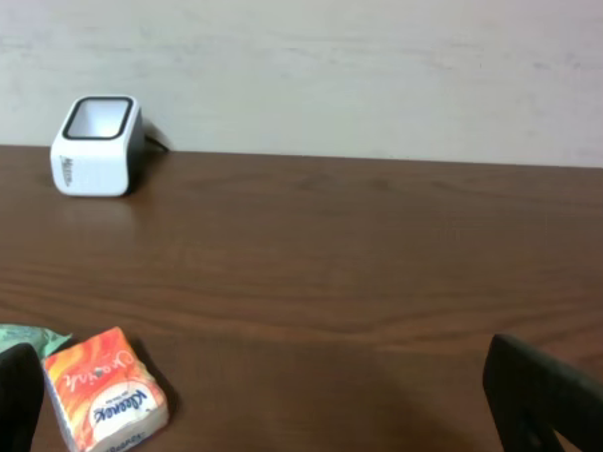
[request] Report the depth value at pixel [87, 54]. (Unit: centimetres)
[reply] The depth is 54cm.
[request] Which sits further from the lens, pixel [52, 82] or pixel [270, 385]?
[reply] Pixel [52, 82] is farther.
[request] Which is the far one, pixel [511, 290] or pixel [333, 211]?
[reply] Pixel [333, 211] lies farther out.
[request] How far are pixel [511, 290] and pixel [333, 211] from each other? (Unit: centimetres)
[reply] 19cm or so.
